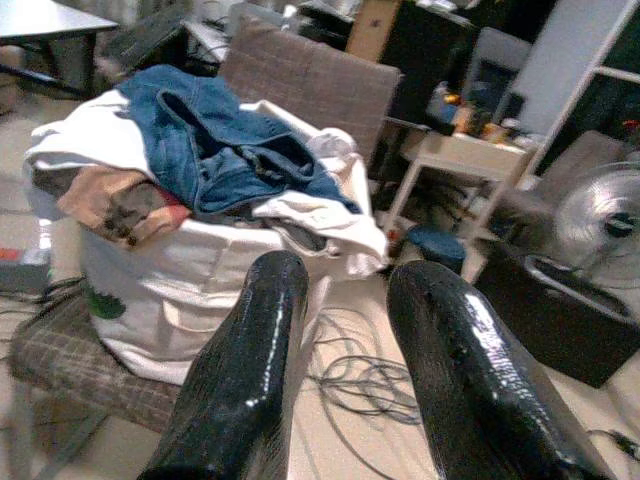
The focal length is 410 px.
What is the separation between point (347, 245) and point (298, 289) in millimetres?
363

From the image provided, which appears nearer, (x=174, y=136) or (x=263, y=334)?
(x=263, y=334)

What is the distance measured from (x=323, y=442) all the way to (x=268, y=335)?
112.2 centimetres

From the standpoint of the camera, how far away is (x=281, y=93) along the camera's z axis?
0.84 m

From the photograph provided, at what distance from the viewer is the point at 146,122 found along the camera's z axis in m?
0.47

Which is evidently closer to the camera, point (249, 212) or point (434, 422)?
point (434, 422)

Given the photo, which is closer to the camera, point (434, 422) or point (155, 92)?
point (434, 422)

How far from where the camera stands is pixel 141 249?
16.39 inches

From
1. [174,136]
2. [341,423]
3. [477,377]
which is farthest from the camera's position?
[341,423]

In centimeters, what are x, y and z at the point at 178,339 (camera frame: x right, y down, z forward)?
(-17.7, 13.1, 50.8)

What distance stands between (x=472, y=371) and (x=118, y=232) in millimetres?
409

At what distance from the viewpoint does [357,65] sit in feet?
2.74

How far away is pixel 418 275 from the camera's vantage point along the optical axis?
88 millimetres

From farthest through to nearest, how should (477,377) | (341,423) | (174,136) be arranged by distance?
(341,423) → (174,136) → (477,377)

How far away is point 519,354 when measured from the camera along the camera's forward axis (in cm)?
6.3

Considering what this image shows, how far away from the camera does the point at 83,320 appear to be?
0.59 m

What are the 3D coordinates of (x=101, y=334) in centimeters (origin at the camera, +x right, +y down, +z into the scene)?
(-29.2, 13.4, 54.2)

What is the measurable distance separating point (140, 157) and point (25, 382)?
367 millimetres

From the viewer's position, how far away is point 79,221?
15.64 inches

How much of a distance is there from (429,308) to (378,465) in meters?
1.15

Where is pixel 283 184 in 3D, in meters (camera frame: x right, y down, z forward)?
(-0.041, -0.056, 0.458)

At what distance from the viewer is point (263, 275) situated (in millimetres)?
84

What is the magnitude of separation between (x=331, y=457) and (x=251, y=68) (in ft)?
3.10
